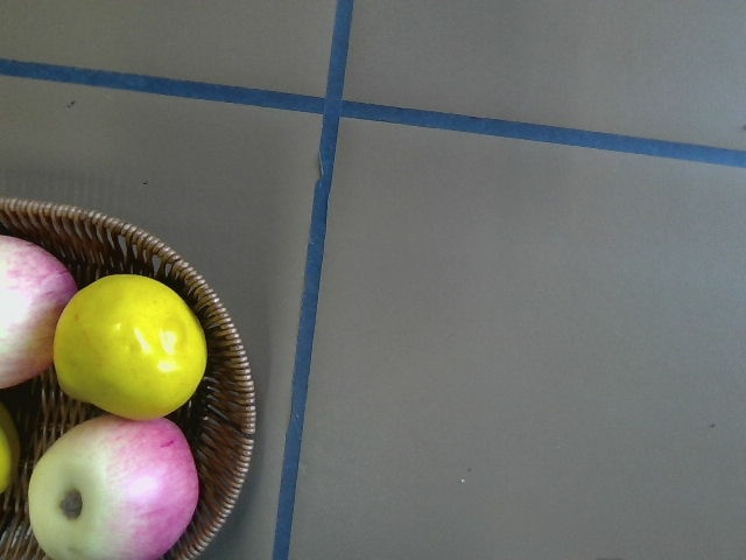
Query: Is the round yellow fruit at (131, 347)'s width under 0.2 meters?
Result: yes
